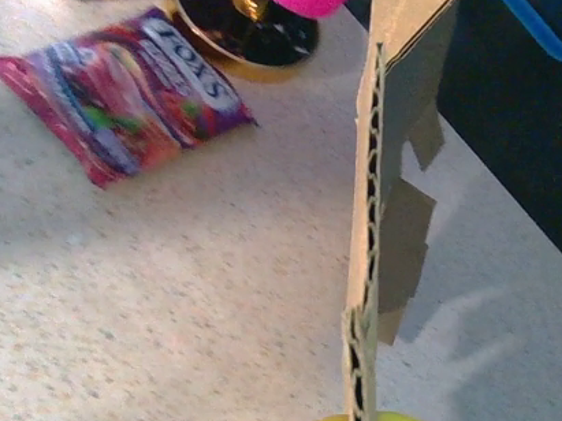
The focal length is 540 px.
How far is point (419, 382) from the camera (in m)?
0.470
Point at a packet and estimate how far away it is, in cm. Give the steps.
Location: (126, 92)
Edges: (94, 31), (154, 166)
Size in the image = sqrt((154 - 94)^2 + (166 - 31)^2) = 148 px
Actual size ≈ 11.5 cm
Distance from the camera = focal length * actual size / size in the image = 540 * 11.5 / 148 = 42.0 cm
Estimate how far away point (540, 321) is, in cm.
58.7
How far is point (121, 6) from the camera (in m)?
0.463
